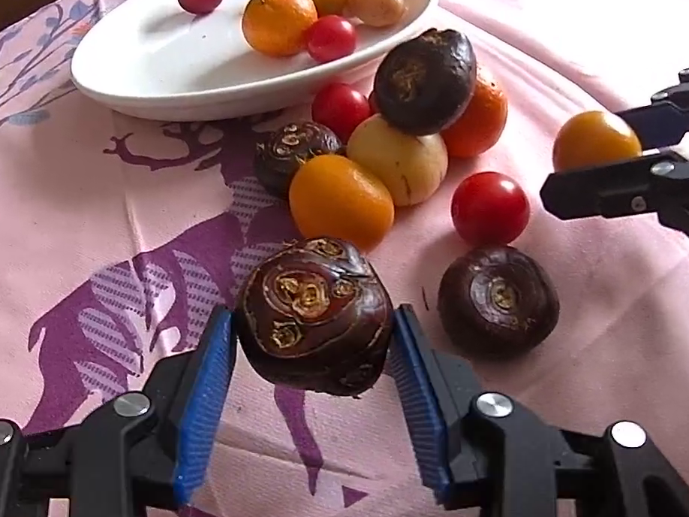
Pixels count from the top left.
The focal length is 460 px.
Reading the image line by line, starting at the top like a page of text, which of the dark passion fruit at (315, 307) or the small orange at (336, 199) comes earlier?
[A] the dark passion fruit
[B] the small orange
B
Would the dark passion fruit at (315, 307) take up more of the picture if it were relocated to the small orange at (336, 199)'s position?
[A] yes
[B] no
B
